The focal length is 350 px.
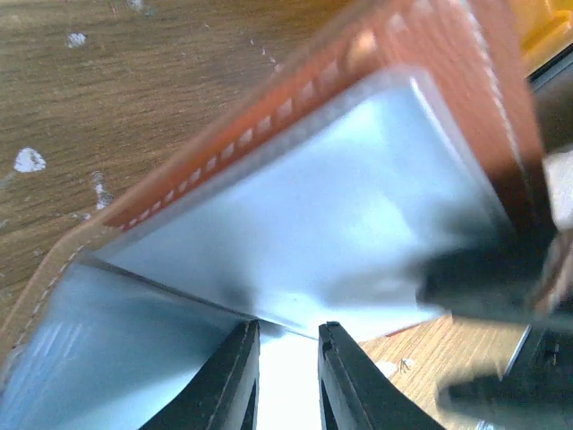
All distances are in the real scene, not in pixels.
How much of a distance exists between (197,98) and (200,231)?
0.106ft

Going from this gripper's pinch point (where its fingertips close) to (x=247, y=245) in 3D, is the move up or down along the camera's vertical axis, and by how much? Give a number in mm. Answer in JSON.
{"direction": "up", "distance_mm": 28}

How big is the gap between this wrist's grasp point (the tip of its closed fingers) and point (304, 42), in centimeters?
8.8

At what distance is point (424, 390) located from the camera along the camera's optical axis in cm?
18.6

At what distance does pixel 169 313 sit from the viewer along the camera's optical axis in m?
0.082

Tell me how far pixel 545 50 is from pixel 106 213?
15.4cm

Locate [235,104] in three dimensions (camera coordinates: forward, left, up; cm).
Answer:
(9.1, 1.3, 3.0)

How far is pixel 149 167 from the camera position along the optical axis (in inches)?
3.06

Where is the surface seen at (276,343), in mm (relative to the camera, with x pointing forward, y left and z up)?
(107, 3, -38)

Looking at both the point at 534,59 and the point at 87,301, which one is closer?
the point at 87,301

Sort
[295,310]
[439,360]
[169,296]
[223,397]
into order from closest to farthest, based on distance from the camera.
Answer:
[223,397], [169,296], [295,310], [439,360]

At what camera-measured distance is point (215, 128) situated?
0.086 m

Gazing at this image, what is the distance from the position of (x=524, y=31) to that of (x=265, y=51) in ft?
0.317

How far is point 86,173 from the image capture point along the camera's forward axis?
0.228 ft

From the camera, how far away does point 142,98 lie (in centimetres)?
7.5

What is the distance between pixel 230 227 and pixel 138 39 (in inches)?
1.74

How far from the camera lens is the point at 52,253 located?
6.7 centimetres

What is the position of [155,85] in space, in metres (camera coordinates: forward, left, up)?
(0.077, 0.029, 0.029)

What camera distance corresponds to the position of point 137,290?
7.7 cm

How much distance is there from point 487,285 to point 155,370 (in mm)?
74

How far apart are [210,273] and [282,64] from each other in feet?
0.202

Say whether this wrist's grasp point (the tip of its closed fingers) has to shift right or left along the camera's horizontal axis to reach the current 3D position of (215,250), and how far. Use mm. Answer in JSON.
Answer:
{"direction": "left", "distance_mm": 17}

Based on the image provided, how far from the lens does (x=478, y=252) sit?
0.258 ft

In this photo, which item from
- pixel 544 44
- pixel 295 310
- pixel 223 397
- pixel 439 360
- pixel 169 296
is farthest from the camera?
pixel 439 360

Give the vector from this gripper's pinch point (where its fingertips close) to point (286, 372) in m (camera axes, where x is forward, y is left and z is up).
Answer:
(0.017, 0.000, -0.015)

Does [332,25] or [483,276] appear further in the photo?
[332,25]
